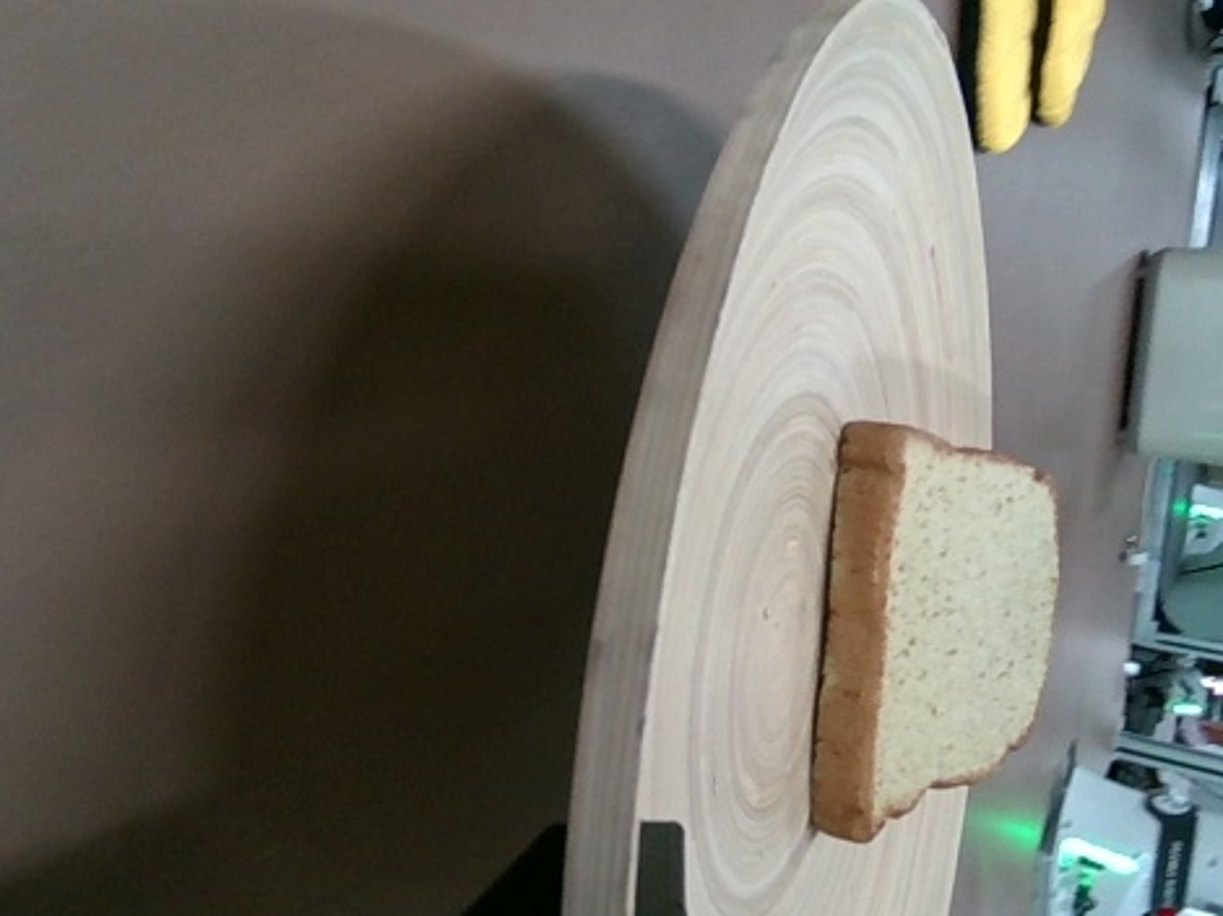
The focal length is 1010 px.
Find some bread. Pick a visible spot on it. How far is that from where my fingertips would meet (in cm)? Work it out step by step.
Where the fingertips would meet: at (600, 879), depth ≈ 16.4 cm
Bread: at (943, 633), depth ≈ 30.8 cm
Ahead = object depth − fingertip depth = 30.8 − 16.4 = 14.4 cm
Right of the fingertips ≈ 9.6 cm
Down from the fingertips ≈ -2.1 cm
Total distance = √(ahead² + right² + down²) = √(14.4² + 9.6² + (-2.1)²) = 17.4 cm
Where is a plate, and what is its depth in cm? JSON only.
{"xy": [826, 253], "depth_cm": 23.0}
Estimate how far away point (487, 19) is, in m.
0.203
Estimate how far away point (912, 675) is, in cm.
29.4
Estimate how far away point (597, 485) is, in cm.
26.1
